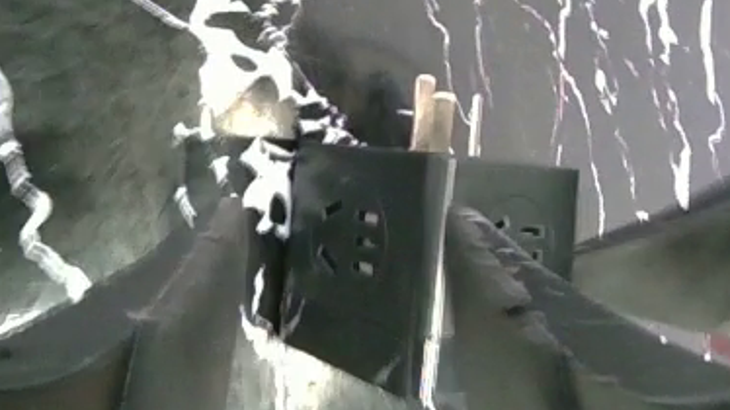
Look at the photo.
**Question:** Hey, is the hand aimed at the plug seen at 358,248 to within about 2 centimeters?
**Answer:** No

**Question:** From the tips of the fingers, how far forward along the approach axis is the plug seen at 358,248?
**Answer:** The plug seen at 358,248 is 0.7 inches ahead.

